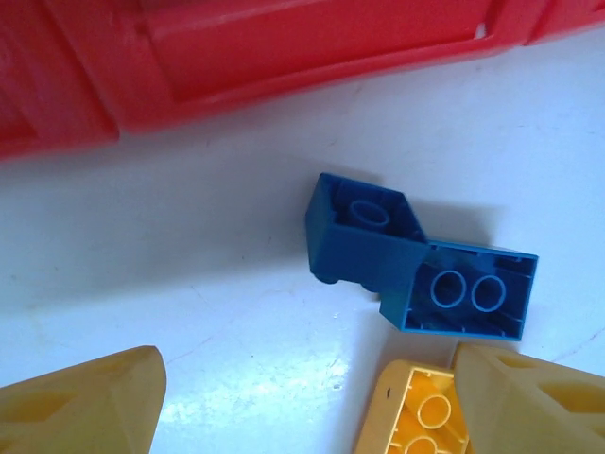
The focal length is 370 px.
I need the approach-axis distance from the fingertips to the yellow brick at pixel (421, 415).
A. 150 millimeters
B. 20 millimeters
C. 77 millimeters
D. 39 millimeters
B
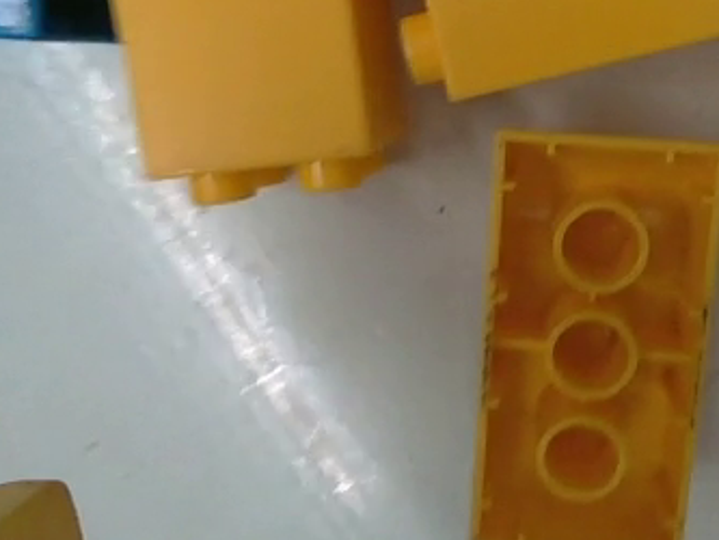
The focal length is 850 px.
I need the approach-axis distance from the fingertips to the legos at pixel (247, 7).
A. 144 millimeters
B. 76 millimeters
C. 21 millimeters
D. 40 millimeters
D
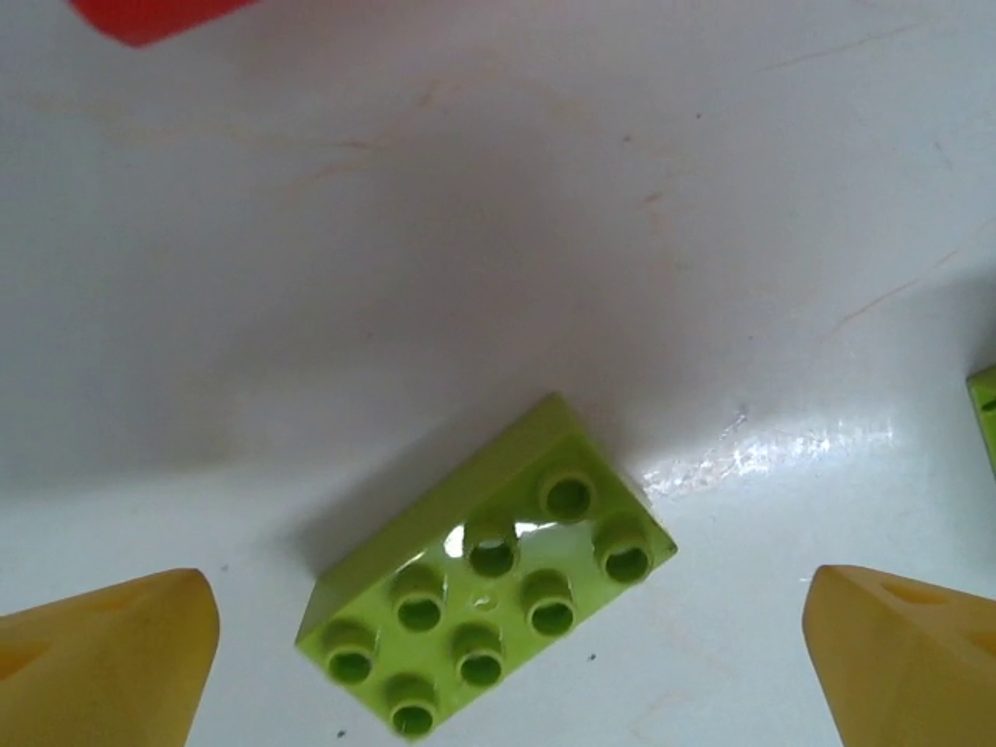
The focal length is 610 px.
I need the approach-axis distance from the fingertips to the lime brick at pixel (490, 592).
9 millimeters.
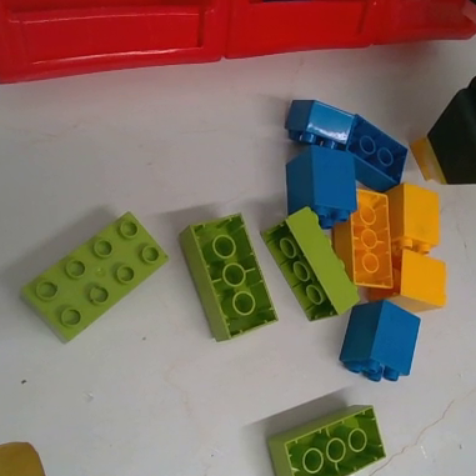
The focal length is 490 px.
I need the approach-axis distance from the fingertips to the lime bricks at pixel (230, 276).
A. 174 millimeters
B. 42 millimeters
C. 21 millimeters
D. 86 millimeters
A
